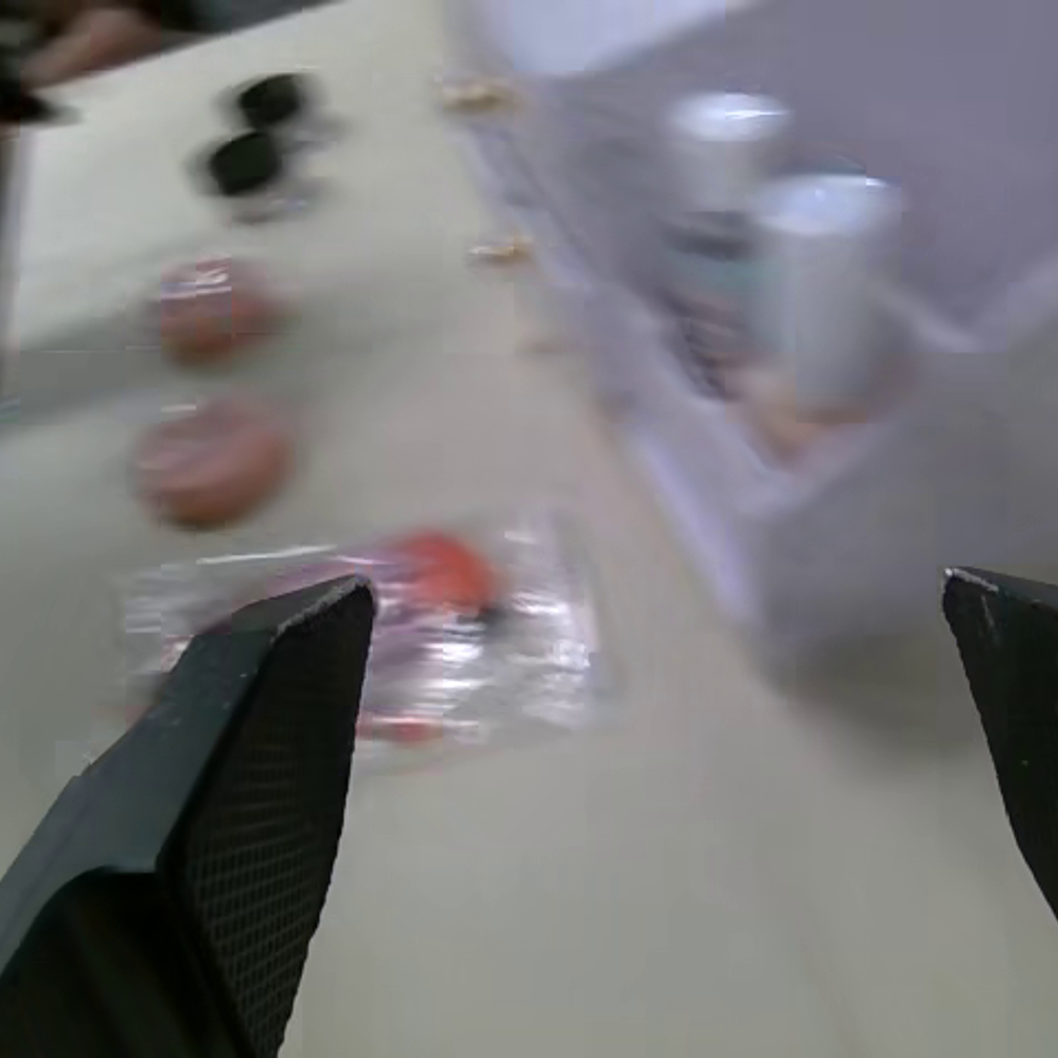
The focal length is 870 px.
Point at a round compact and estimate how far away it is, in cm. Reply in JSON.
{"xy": [210, 463], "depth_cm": 29.7}
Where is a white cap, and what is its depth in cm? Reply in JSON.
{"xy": [724, 133], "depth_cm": 20.5}
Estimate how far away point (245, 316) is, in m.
0.373
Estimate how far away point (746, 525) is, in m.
0.199
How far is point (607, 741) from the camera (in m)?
0.209
